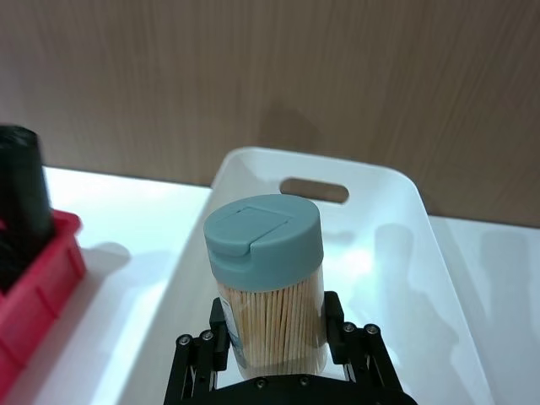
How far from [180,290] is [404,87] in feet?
1.072

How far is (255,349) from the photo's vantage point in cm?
13.1

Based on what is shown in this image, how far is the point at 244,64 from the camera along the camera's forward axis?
0.380 metres

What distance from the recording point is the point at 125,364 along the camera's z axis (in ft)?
0.950

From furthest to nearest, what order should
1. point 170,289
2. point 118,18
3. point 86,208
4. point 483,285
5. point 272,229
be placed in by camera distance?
point 86,208 → point 483,285 → point 118,18 → point 170,289 → point 272,229

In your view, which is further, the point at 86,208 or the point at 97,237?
the point at 86,208

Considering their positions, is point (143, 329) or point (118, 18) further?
point (118, 18)

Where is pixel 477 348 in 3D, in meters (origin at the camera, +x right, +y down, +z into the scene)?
(0.214, 0.149, 0.337)

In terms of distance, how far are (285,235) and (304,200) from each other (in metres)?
0.030

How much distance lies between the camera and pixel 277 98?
40.2 cm

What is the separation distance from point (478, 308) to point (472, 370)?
20.5 cm

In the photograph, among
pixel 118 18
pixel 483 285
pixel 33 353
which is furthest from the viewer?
pixel 483 285

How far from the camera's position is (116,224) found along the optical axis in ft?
1.376

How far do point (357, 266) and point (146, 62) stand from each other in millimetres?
346

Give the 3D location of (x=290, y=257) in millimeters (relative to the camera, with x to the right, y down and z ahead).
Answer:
(8, 19, 114)

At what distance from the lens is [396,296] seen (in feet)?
1.124

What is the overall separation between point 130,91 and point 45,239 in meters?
0.211

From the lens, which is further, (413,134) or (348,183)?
(413,134)

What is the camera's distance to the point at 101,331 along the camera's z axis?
30.9cm

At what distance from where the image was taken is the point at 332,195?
47.9 centimetres

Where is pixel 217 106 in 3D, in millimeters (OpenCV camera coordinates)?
(-65, -121, 416)

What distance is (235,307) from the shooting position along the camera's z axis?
126 millimetres

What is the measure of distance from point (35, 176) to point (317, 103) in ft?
0.981
